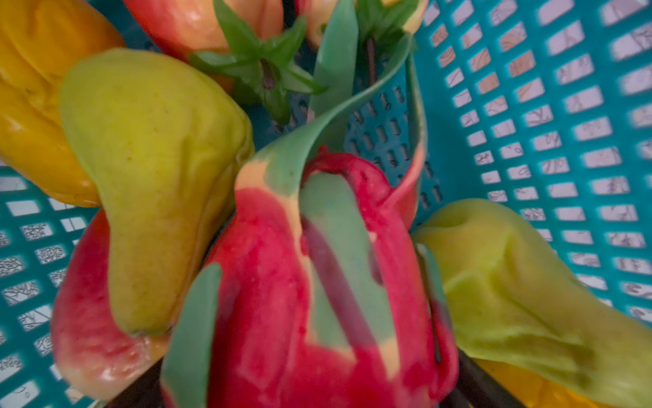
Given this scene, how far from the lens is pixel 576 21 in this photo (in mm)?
76

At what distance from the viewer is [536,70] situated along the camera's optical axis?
0.292 feet

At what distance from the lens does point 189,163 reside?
0.073 m

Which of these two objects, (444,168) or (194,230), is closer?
(194,230)

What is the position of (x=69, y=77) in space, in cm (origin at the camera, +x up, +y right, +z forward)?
(4.0, -7.6, 7.0)

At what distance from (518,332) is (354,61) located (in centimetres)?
10.8

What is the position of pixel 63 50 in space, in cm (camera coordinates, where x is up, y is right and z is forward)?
(5.3, -8.7, 7.8)

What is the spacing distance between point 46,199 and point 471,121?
8.27 inches

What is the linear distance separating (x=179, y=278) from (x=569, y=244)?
0.165m

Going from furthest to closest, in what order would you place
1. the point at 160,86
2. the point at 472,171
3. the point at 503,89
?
1. the point at 472,171
2. the point at 503,89
3. the point at 160,86

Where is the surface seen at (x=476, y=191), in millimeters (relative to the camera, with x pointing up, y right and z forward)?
(12, 93, 132)

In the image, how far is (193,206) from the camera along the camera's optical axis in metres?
0.076

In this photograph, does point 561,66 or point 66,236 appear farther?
point 66,236

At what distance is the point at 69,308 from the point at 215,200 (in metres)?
0.062

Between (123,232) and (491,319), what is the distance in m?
0.128

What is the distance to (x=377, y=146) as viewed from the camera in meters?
0.137

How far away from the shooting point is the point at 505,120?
10.5 centimetres

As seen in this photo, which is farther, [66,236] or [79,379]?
[66,236]

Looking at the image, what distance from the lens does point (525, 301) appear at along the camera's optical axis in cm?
7.9

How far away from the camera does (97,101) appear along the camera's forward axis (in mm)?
68

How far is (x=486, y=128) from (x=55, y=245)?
0.212 m

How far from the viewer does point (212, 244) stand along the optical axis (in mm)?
85

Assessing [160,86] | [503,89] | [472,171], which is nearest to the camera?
[160,86]
